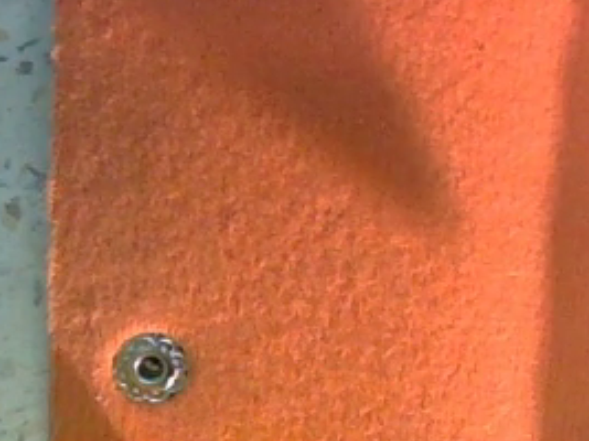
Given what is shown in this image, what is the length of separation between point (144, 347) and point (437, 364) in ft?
0.114

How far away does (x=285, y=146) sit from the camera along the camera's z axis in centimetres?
10.0

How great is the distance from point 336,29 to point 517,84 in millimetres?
23

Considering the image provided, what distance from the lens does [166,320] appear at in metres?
0.100

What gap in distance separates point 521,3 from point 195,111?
0.041 meters

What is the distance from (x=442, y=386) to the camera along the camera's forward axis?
10.6 centimetres

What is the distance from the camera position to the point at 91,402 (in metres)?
0.100

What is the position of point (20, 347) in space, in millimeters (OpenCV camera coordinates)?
(-29, 14, 99)

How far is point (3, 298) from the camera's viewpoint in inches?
3.89

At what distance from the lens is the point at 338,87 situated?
0.327 feet

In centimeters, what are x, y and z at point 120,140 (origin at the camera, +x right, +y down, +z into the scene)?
(-1.9, -0.9, 9.8)

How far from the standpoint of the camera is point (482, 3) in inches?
3.98

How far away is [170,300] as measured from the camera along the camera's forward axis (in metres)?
0.100

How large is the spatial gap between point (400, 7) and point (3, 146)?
1.83 inches

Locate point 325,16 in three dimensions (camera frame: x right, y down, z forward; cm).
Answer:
(0.4, -2.4, 9.9)

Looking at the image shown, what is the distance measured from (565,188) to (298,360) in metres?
0.039

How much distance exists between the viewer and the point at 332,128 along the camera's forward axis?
100mm
